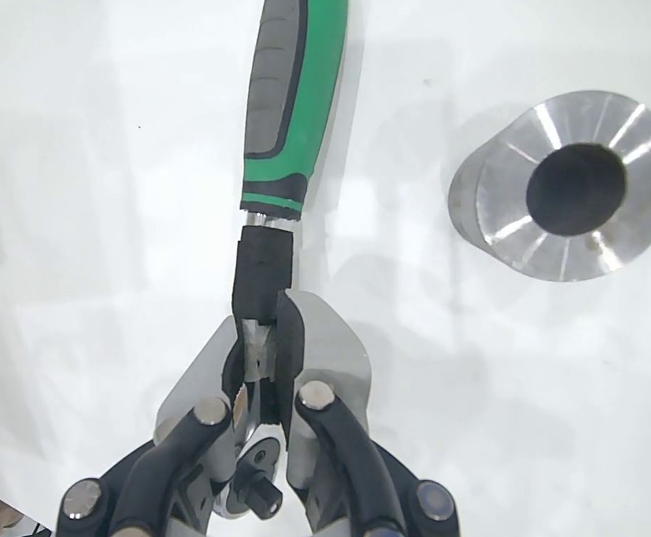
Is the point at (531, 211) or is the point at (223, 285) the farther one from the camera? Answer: the point at (223, 285)
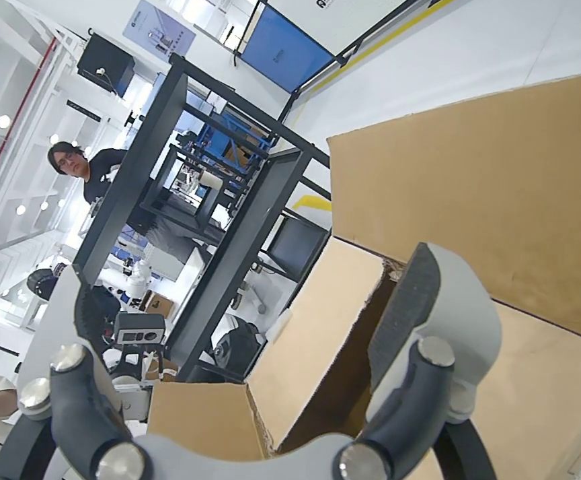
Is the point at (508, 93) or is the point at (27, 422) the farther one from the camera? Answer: the point at (508, 93)
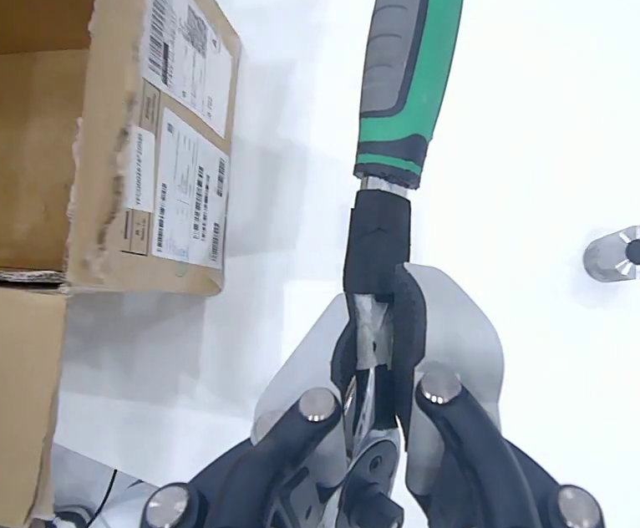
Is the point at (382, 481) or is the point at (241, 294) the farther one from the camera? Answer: the point at (241, 294)
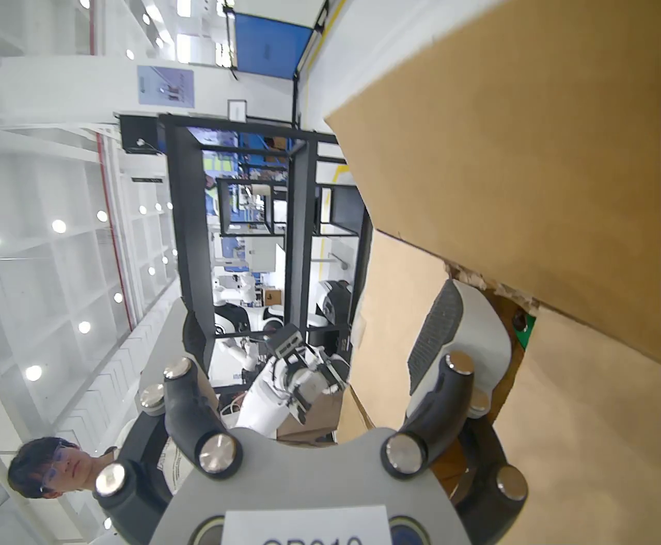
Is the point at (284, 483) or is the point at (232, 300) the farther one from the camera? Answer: the point at (232, 300)
